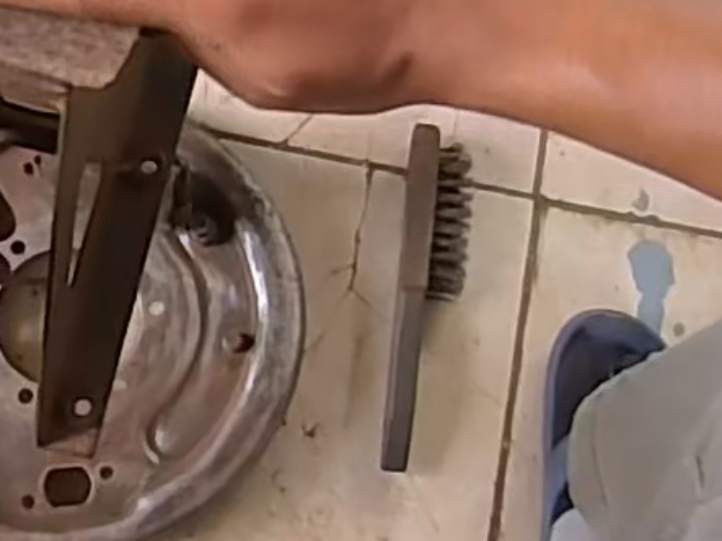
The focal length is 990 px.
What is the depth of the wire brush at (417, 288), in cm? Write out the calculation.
Opposite edges: (436, 127), (405, 471)
True size across the line of sight ~ 24.2 cm
Size in pixels = sqrt((436 - 405)**2 + (471 - 127)**2) = 345 px
Distance = focal length * true size / size in pixels = 990 * 24.2 / 345 = 69.4 cm
